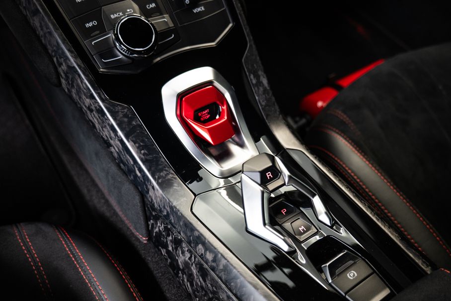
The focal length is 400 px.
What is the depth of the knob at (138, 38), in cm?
42.0
